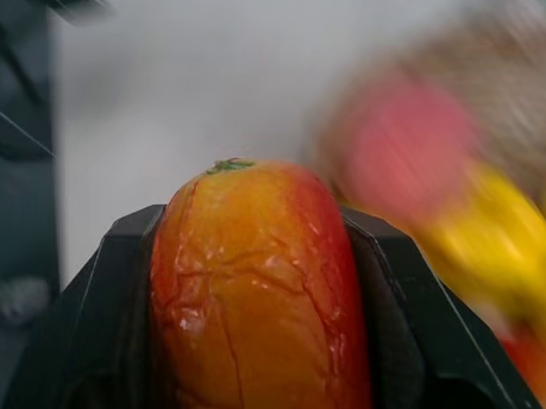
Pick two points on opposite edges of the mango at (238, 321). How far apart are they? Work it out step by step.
Real size ≈ 3.1 cm
Opposite edges: (153, 330), (362, 308)
Size in pixels = √((362 − 153)² + (330 − 308)²) = 210 px
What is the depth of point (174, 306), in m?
0.066
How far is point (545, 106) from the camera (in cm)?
24.7
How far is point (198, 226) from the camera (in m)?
0.071
